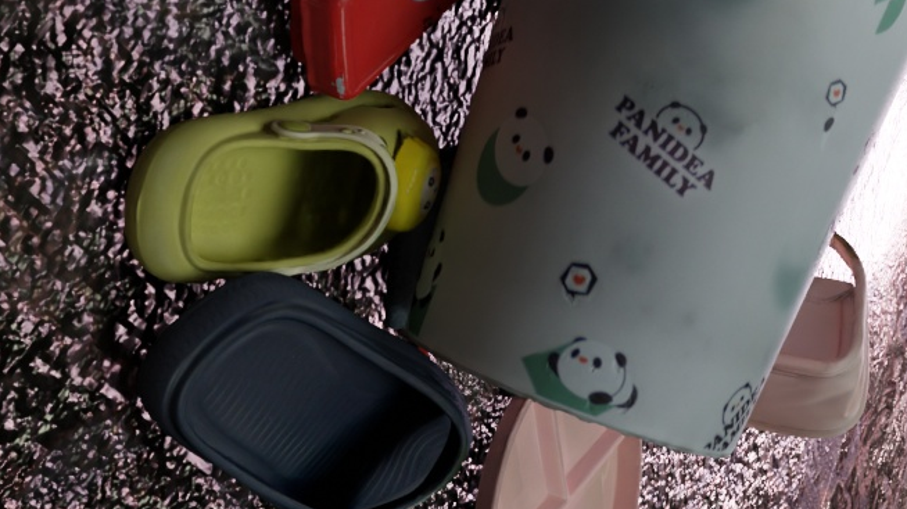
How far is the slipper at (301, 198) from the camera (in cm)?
60.2
